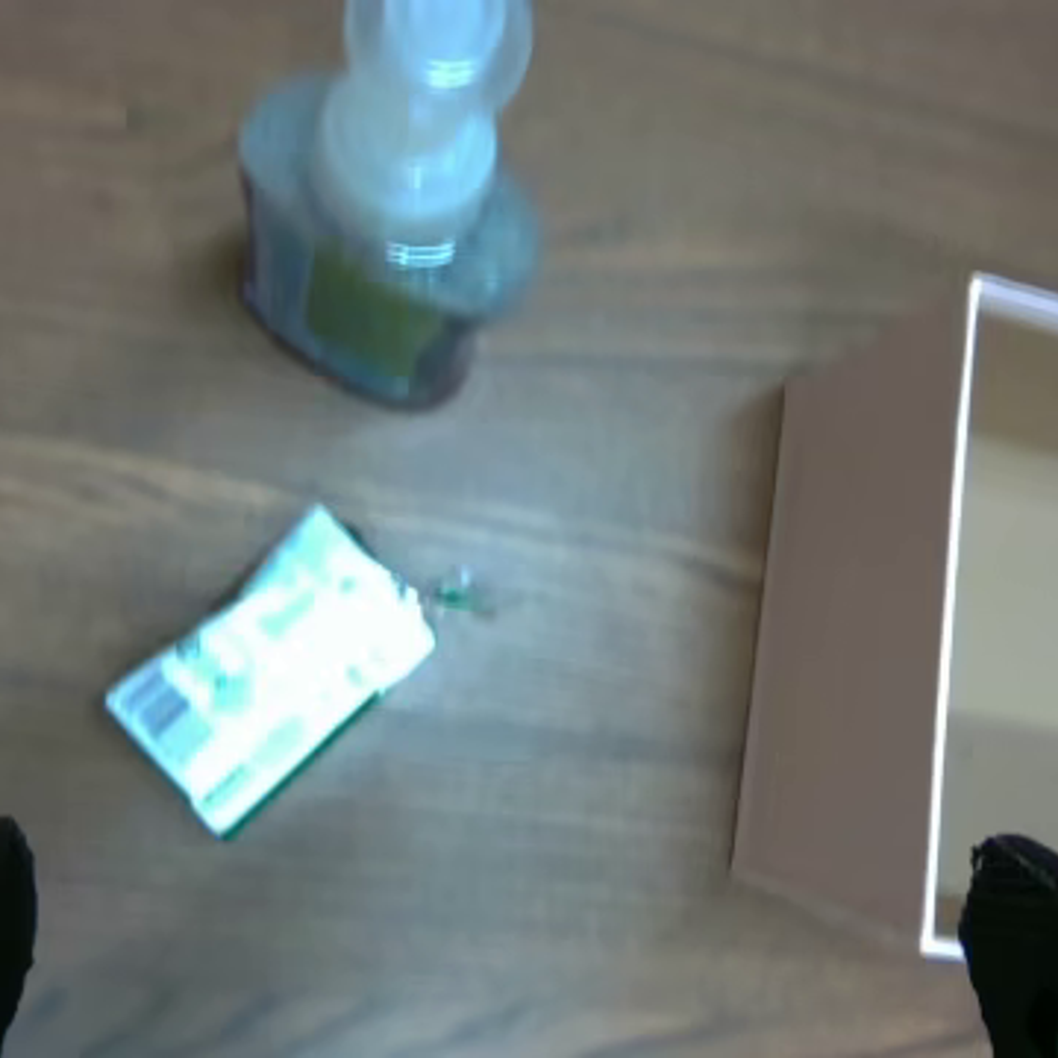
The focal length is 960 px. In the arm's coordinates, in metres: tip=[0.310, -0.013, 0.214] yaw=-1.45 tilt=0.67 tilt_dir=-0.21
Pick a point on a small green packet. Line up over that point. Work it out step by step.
Small green packet: pixel (230, 706)
Where the gripper would land: (333, 751)
Error right in the picture ≈ -0.031 m
Error up in the picture ≈ 0.014 m
Picture right, in the arm's axes = (cos(yaw), sin(yaw)) = (cos(-1.45), sin(-1.45)) = (0.121, -0.993)
Picture up, in the arm's axes = (-sin(yaw), cos(yaw)) = (0.993, 0.121)
Move = error right × picture right + error up × picture up = -0.031 × (0.121, -0.993) + 0.014 × (0.993, 0.121) = (0.010, 0.032) m
Target = tip + move = (0.310, -0.013) + (0.010, 0.032) = (0.320, 0.019) m
Length of the move = √(0.010² + 0.032²) = 0.034 m
Lined up already (within 0.02 m)? 0.034 ≥ 0.02, so no
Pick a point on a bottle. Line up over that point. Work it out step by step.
Bottle: pixel (395, 239)
Where the gripper would land: (333, 751)
Error right in the picture ≈ 0.002 m
Error up in the picture ≈ 0.126 m
Picture right, in the arm's axes = (cos(yaw), sin(yaw)) = (cos(-1.45), sin(-1.45)) = (0.121, -0.993)
Picture up, in the arm's axes = (-sin(yaw), cos(yaw)) = (0.993, 0.121)
Move = error right × picture right + error up × picture up = 0.002 × (0.121, -0.993) + 0.126 × (0.993, 0.121) = (0.125, 0.013) m
Target = tip + move = (0.310, -0.013) + (0.125, 0.013) = (0.435, 0.000) m
Length of the move = √(0.125² + 0.013²) = 0.126 m
Lined up already (within 0.02 m)? 0.126 ≥ 0.02, so no
